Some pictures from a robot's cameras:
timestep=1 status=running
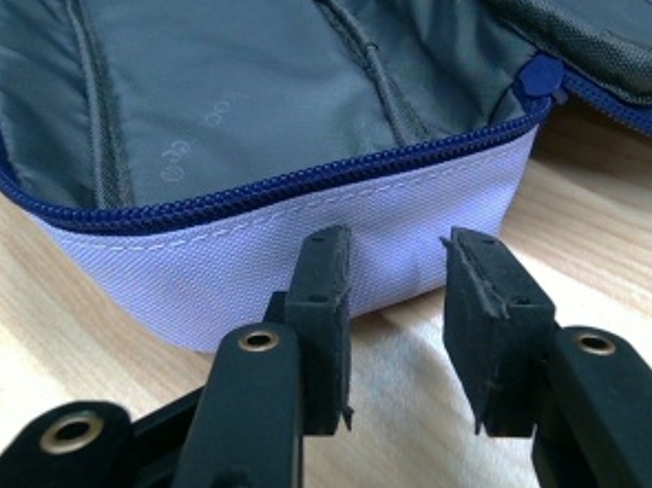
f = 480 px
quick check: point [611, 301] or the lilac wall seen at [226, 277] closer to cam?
the lilac wall seen at [226, 277]
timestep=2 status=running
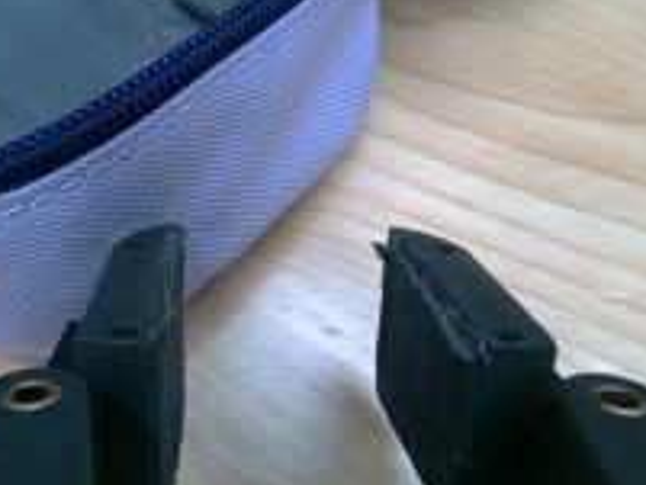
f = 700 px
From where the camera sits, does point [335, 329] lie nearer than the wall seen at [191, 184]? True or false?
false
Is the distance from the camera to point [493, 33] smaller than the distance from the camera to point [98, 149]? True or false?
false
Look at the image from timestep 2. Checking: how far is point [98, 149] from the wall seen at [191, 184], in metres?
approximately 0.014 m
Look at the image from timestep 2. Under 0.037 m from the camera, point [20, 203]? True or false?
false
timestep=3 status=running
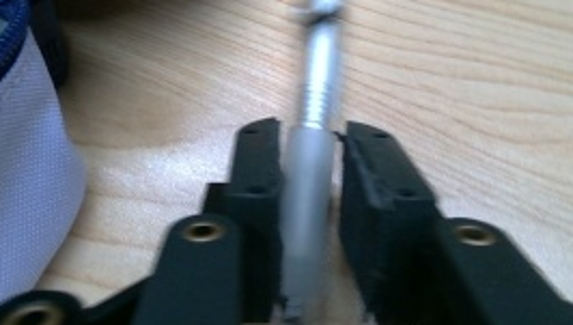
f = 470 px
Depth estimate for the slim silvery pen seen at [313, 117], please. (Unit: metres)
approximately 0.098 m
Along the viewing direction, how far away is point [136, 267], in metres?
approximately 0.103 m
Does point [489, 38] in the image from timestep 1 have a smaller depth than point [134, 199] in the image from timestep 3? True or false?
false
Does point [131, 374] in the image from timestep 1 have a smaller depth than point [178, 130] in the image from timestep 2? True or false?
false
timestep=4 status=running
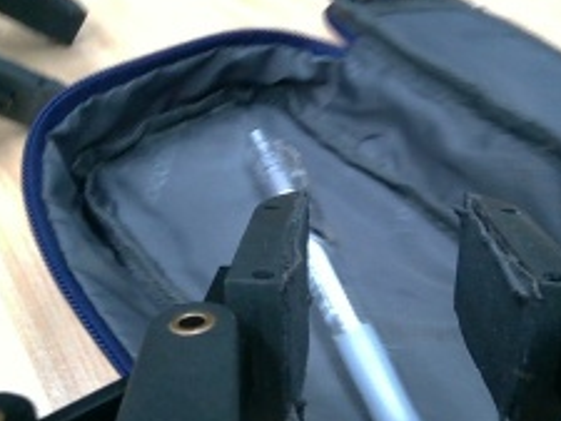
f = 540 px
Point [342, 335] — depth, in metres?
approximately 0.160 m
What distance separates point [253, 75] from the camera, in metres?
approximately 0.225 m
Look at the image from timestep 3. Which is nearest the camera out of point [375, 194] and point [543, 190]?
point [375, 194]
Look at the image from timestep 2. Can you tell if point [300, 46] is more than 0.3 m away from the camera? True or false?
false
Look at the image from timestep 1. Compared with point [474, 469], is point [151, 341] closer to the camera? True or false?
false
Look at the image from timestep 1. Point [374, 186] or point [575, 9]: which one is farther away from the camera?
point [575, 9]
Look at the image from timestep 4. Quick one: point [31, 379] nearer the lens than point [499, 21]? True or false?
true
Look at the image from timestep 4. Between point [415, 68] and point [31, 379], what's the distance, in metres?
approximately 0.164 m
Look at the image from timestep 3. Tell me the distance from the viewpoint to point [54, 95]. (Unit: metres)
approximately 0.095 m
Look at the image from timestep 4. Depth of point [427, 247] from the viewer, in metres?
approximately 0.180 m
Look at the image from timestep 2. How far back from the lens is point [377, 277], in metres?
approximately 0.130 m
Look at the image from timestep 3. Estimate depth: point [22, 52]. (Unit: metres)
approximately 0.085 m
